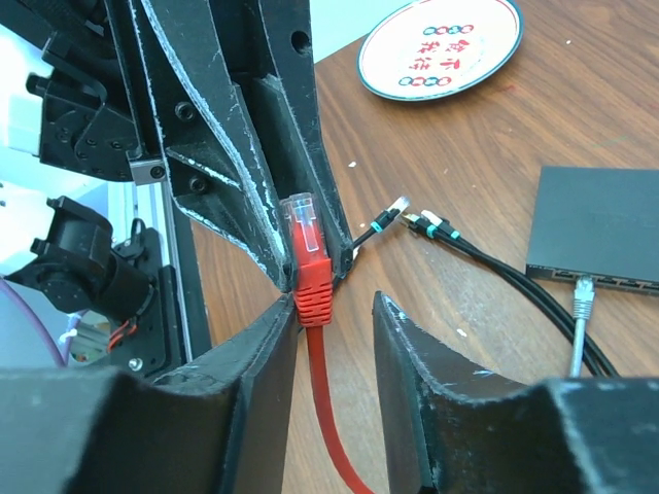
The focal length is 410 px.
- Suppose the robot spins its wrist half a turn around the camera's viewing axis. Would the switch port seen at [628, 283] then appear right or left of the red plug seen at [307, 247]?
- Left.
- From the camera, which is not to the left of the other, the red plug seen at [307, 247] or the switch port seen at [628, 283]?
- The switch port.
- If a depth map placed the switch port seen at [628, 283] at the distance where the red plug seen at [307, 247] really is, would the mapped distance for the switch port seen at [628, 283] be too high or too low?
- Too low.
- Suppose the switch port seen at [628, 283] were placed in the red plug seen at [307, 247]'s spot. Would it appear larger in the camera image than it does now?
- Yes.
